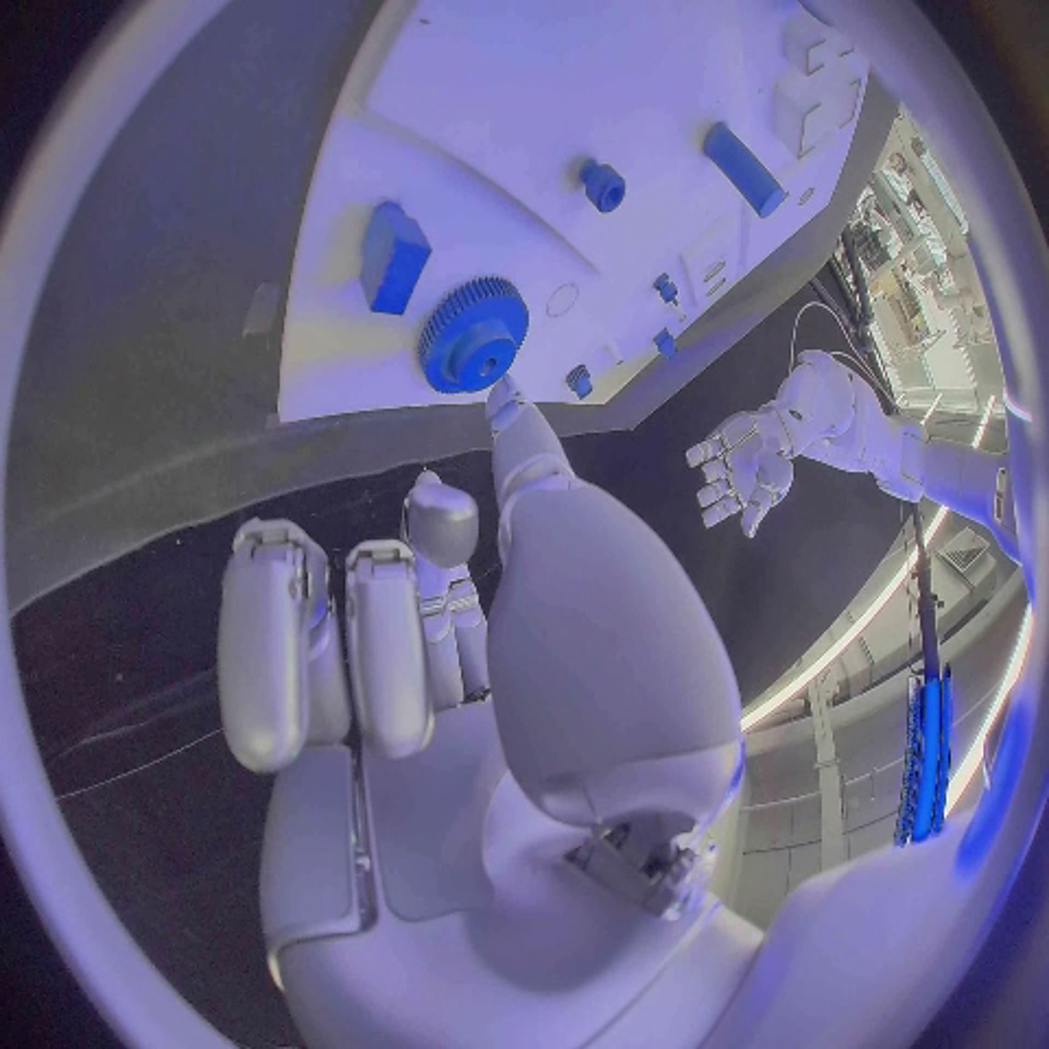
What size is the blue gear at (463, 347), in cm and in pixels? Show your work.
Physical size ~ 5.7 cm
Edges: (430, 381), (518, 293)
Size in pixels = sqrt((518 - 430)**2 + (381 - 293)**2) = 124 px
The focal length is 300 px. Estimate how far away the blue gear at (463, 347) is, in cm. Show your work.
Distance = focal length * physical size / size in pixels = 300 * 5.7 / 124 = 13.8 cm
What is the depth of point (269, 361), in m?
0.09
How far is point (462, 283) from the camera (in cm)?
11.6
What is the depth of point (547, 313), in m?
0.17
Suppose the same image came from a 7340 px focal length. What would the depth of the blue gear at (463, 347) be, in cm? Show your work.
Distance = focal length * physical size / size in pixels = 7340 * 5.7 / 124 = 337.4 cm
